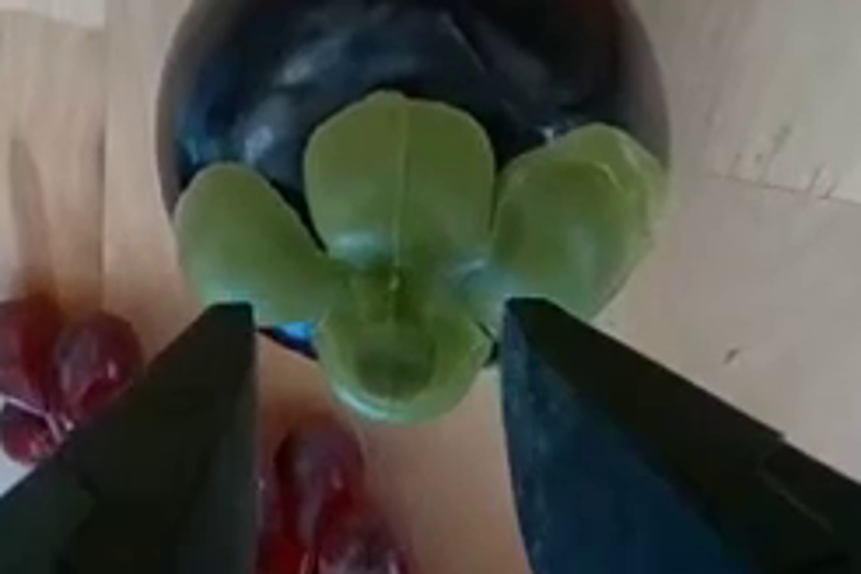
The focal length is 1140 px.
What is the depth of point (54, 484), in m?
0.07
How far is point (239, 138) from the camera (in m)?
0.13
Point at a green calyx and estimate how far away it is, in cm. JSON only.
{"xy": [456, 236], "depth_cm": 11.2}
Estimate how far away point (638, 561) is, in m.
0.07
